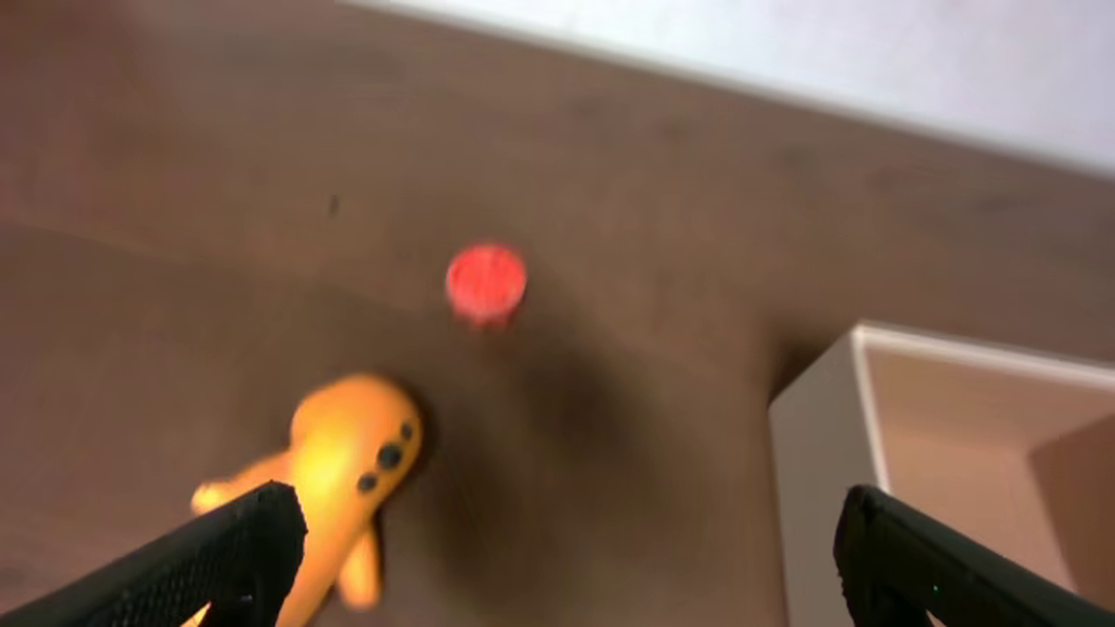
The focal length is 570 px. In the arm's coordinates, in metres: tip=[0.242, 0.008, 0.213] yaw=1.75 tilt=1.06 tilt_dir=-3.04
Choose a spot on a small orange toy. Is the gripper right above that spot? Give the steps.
Small orange toy: pixel (345, 460)
Spot straight below the gripper: below the image
Error right in the image ≈ -0.073 m
Error up in the image ≈ 0.061 m
Image right, in the arm's axes = (cos(yaw), sin(yaw)) = (cos(1.75), sin(1.75)) = (-0.178, 0.984)
Image up, in the arm's axes = (-sin(yaw), cos(yaw)) = (-0.984, -0.178)
Move = error right * image right + error up * image up = -0.073 * (-0.178, 0.984) + 0.061 * (-0.984, -0.178) = (-0.047, -0.083) m
New position = tip + move = (0.242, 0.008) + (-0.047, -0.083) = (0.195, -0.075) m
Distance to move = sqrt((-0.047)^2 + (-0.083)^2) = 0.095 m
Lined up (within 0.02 m)? 0.095 >= 0.02, so no
